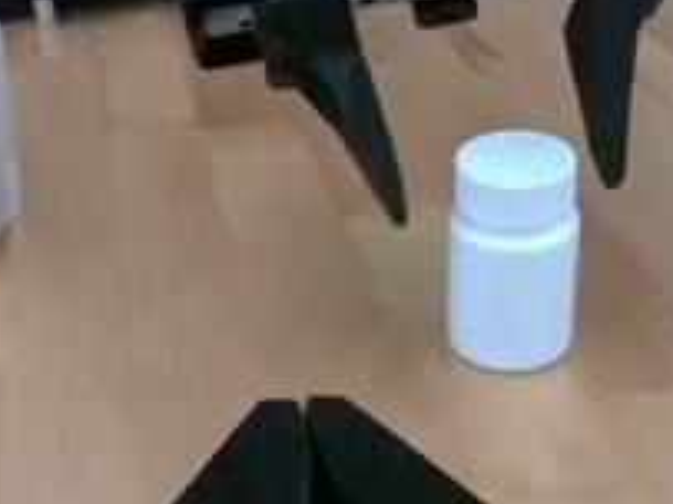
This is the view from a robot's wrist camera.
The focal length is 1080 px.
Q: Estimate the real-world distance between the spot at pixel x=359, y=499 and the spot at pixel x=24, y=24. Give it in millimeters.
A: 637 mm
Q: How far away from the viewer does the spot at pixel x=439, y=326 sit? Give it in millimeters.
A: 387 mm
Q: Give the depth of the spot at pixel x=455, y=432 relative to the camera. Give it in millimeters.
A: 341 mm
Q: Distance, the spot at pixel x=4, y=379 to the spot at pixel x=455, y=432? Give it in millimeters.
A: 158 mm
Q: depth of the spot at pixel x=664, y=459
Give it in millimeters.
A: 329 mm
Q: Which one is more distant from the lens: the spot at pixel x=4, y=379 or the spot at pixel x=359, y=499?
A: the spot at pixel x=4, y=379
Q: Find the depth of the spot at pixel x=522, y=326. Give it in millimeters.
A: 354 mm
Q: Need depth of the spot at pixel x=24, y=24 from the camera. Give it in millimeters.
A: 665 mm
